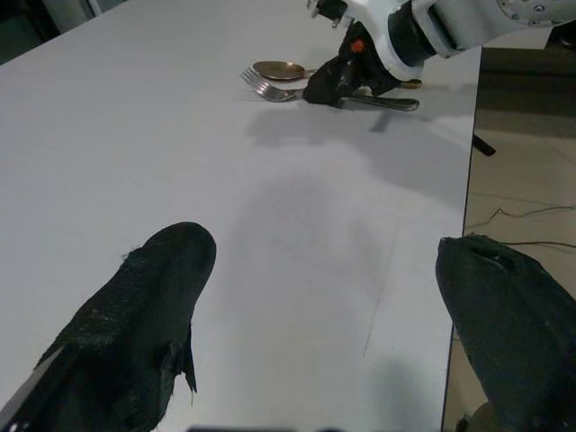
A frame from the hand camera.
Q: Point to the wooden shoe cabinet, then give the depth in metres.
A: Not in frame.
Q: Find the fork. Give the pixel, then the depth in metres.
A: x=265, y=88, 0.399 meters
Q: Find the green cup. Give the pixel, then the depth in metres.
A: Not in view.
